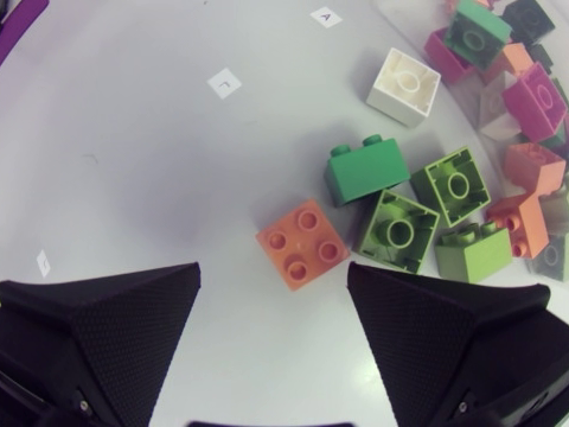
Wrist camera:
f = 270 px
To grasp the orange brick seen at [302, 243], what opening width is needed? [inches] roughly 1 in
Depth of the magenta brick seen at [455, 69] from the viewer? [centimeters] roughly 12 cm
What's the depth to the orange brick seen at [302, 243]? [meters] roughly 0.12 m
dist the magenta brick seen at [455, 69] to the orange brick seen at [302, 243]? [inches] roughly 5 in
